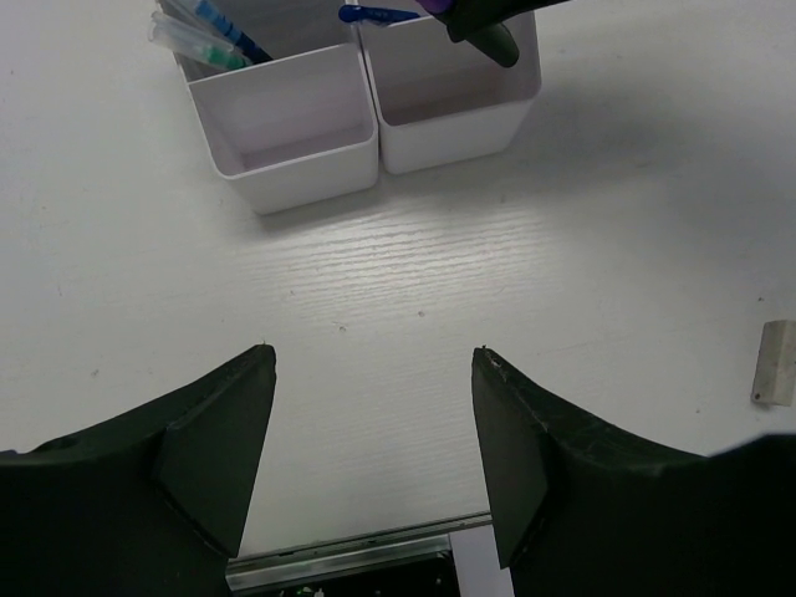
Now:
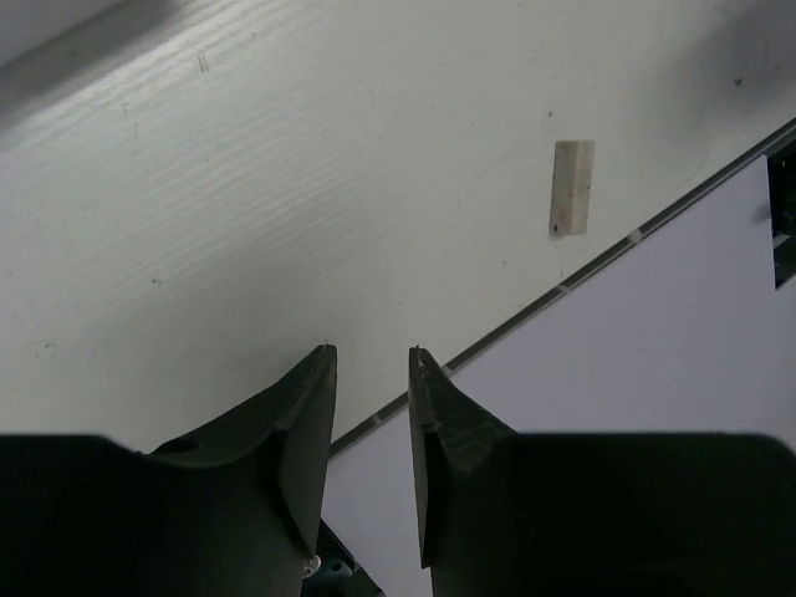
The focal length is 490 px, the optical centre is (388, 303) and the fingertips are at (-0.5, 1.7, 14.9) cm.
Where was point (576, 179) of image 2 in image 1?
[782, 352]
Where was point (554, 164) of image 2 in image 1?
[761, 342]
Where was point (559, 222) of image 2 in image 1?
[761, 390]
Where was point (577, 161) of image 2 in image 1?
[784, 336]
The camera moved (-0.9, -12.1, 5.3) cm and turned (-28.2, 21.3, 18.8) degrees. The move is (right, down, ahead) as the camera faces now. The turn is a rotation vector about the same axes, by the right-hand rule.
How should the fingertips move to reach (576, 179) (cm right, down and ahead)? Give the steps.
In image 1: (782, 352)
Lens distortion: small
With the camera's turn undone = (782, 352) rotated by (28.2, -21.3, -18.8) degrees = (529, 20)
Parallax in y = 20 - 179 = -159 px
Pixels from centre = 20 - 303 = -283 px
Depth = (focal length · move down - pixels from centre · move ahead) / parallax = (490 · (-12.1) - (-283) · 5.3) / (-159) = (-5929 - (-1499.9)) / (-159) = -4429.1 / (-159) = 27.9 cm
Right of the camera = (x - centre x) · depth / focal length = (576 - 388) · 27.9 / 490 = 10.7 cm
Down from the camera = (y - centre y) · depth / focal length = (179 - 303) · 27.9 / 490 = -7.1 cm
Offset = (right, down, depth) - fingertips = (10.7, -7.1, 27.9) - (-0.5, 1.7, 14.9) = (11.2, -8.8, 13.0) cm
Would the fingertips close on that exact spot? no
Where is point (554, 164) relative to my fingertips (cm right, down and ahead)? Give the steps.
In image 1: (761, 342)
Lens distortion: small
With the camera's turn undone = (761, 342) rotated by (28.2, -21.3, -18.8) degrees = (512, 14)
Parallax in y = 14 - 164 = -150 px
Pixels from centre = 14 - 303 = -289 px
Depth = (focal length · move down - pixels from centre · move ahead) / parallax = (490 · (-12.1) - (-289) · 5.3) / (-150) = (-5929 - (-1531.7)) / (-150) = -4397.3 / (-150) = 29.3 cm
Right of the camera = (x - centre x) · depth / focal length = (554 - 388) · 29.3 / 490 = 9.9 cm
Down from the camera = (y - centre y) · depth / focal length = (164 - 303) · 29.3 / 490 = -8.3 cm
Offset = (right, down, depth) - fingertips = (9.9, -8.3, 29.3) - (-0.5, 1.7, 14.9) = (10.4, -10.0, 14.4) cm
Would the fingertips close on that exact spot? no
